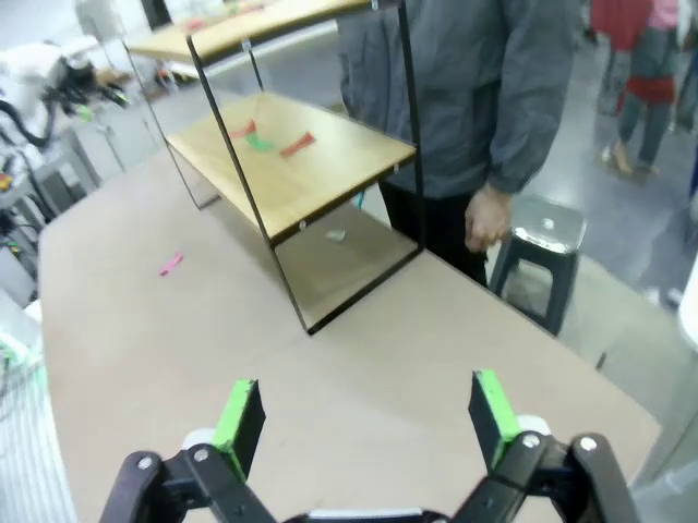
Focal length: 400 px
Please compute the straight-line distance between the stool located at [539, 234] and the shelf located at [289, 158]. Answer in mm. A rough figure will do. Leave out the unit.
913
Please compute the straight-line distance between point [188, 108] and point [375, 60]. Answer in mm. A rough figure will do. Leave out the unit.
3996
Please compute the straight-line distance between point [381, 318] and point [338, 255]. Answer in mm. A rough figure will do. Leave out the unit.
133
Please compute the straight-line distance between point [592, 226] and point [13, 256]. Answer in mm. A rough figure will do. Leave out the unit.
3155
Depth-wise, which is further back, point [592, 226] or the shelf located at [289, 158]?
point [592, 226]
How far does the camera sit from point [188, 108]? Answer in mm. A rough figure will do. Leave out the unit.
3853
